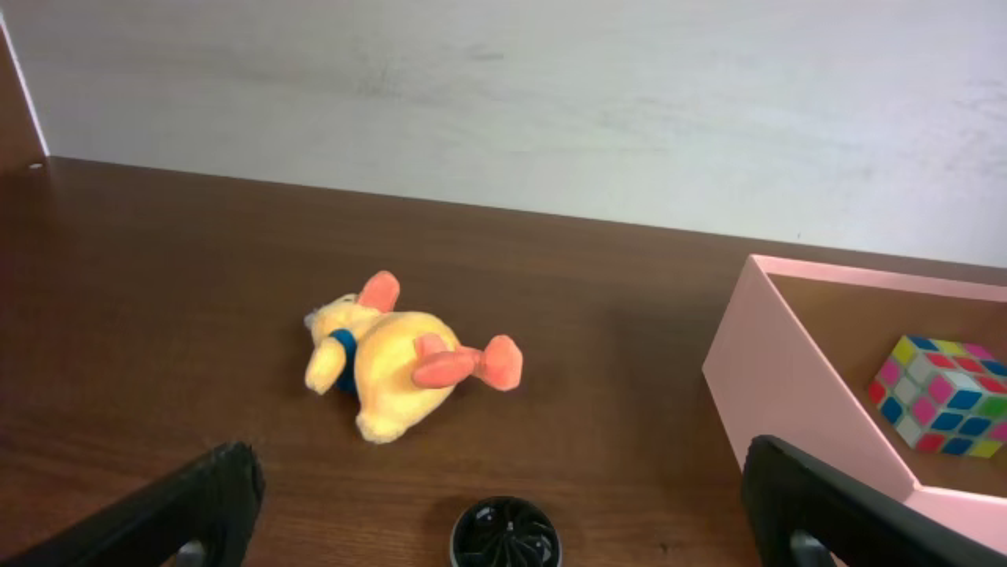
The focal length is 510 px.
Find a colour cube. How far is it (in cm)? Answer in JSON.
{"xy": [938, 386], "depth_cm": 32.8}
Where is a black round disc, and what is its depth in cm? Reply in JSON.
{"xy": [505, 536], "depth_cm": 23.9}
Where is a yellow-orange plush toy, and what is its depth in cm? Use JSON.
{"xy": [394, 356], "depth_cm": 29.5}
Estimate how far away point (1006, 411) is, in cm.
32.2
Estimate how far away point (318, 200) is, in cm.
58.6
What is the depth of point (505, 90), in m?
0.551
